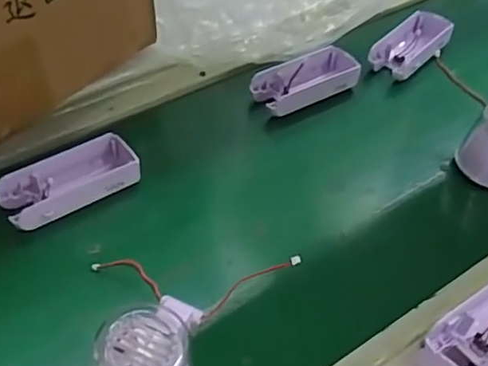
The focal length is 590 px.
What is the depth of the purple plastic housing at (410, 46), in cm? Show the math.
Opposite edges: (374, 71), (439, 15)
Real size ≈ 9.1 cm
Size in the image = √((439 − 374)² + (71 − 15)²) = 86 px
Depth = focal length × real size / size in the image = 590 × 9.1 / 86 = 62.4 cm
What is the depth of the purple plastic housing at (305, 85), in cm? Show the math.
Opposite edges: (254, 101), (355, 59)
Real size ≈ 10.7 cm
Size in the image = √((355 − 254)² + (101 − 59)²) = 109 px
Depth = focal length × real size / size in the image = 590 × 10.7 / 109 = 57.9 cm
